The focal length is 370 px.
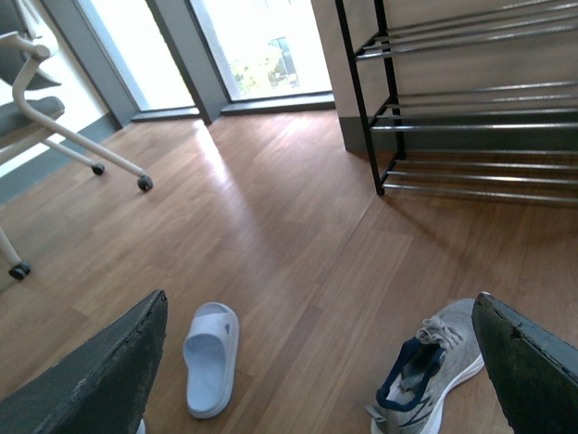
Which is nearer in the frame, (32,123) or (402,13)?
(402,13)

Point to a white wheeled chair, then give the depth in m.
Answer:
(47, 108), 1.303 m

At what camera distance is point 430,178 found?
0.98 meters

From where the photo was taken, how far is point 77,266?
3.893ft

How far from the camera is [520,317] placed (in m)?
0.08

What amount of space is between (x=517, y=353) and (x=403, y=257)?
0.74 m

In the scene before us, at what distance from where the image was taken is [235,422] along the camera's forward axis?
2.026ft

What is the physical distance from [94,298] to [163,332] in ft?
3.51

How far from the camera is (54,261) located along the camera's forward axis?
49.72 inches

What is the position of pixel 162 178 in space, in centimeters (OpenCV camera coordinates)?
(-53.5, -16.3, 156.1)

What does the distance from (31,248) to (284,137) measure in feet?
3.51

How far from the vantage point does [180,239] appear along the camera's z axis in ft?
3.70

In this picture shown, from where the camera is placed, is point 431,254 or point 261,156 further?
point 261,156

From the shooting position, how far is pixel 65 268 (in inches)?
47.18

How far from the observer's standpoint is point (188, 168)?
156.1cm

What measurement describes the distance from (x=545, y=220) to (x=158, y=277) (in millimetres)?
933

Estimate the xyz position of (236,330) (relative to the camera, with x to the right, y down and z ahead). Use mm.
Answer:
(-108, 235, 763)

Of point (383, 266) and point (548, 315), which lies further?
point (383, 266)
